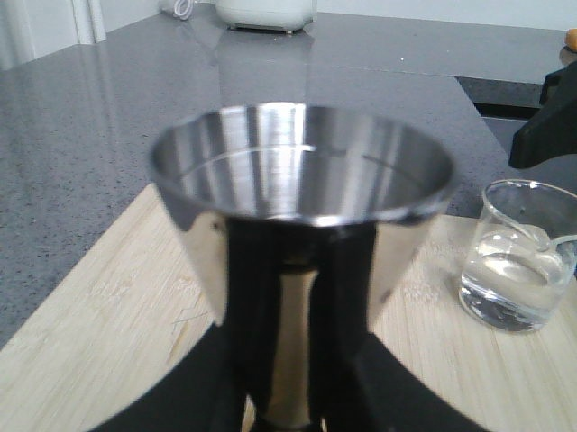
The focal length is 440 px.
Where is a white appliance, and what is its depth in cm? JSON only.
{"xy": [285, 15], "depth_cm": 89.0}
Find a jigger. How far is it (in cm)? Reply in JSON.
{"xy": [303, 206], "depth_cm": 11.2}
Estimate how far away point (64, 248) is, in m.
0.282
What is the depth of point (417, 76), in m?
0.694
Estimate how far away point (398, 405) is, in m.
0.064
